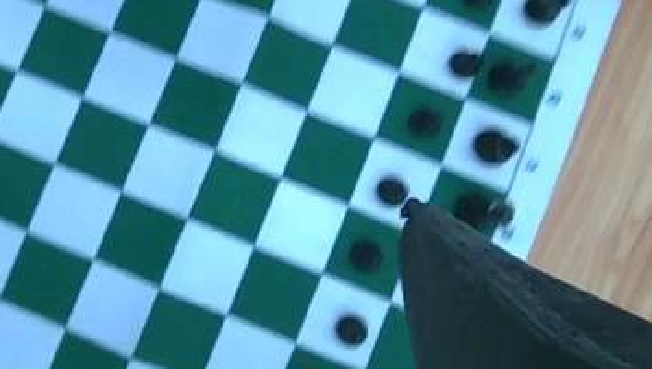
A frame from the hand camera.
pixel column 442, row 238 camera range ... 12.9 centimetres
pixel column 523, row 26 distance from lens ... 43.3 centimetres
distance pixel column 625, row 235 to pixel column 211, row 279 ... 21.3 centimetres
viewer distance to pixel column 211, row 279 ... 40.4 centimetres
